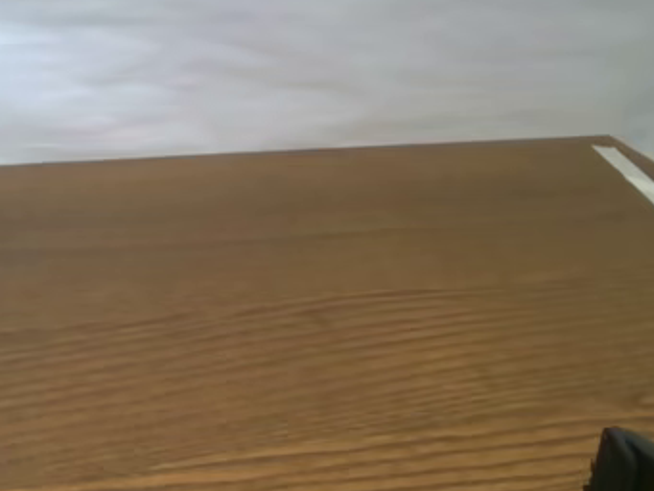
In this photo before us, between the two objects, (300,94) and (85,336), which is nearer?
(85,336)

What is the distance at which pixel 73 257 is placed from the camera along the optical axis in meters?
0.446

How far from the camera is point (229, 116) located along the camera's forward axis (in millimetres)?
610

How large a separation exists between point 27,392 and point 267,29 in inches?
15.26

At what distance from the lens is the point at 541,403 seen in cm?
35.5

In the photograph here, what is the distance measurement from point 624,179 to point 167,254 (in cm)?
45.3

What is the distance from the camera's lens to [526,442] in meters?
0.330

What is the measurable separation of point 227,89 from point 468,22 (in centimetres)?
24.3

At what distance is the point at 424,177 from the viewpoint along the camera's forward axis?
609 mm

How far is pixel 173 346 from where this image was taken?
37.1 cm

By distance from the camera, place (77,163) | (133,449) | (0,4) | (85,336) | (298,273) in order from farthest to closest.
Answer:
(77,163) > (0,4) > (298,273) > (85,336) > (133,449)

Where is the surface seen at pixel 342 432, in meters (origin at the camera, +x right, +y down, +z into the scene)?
(0.008, 0.098, 0.324)

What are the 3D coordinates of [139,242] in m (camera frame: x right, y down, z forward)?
(-0.144, -0.002, 0.470)

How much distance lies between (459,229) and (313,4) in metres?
0.244

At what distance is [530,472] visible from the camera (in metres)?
0.312

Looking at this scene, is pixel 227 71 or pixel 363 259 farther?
pixel 227 71

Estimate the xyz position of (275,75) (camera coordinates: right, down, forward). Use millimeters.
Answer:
(-50, -161, 602)

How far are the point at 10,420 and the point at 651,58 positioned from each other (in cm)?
70.9

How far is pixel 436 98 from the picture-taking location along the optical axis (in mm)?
660

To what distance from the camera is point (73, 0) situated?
52.1cm

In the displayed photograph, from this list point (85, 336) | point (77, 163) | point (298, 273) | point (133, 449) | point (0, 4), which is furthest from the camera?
point (77, 163)

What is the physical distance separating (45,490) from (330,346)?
17.7cm

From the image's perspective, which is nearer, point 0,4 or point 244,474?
point 244,474
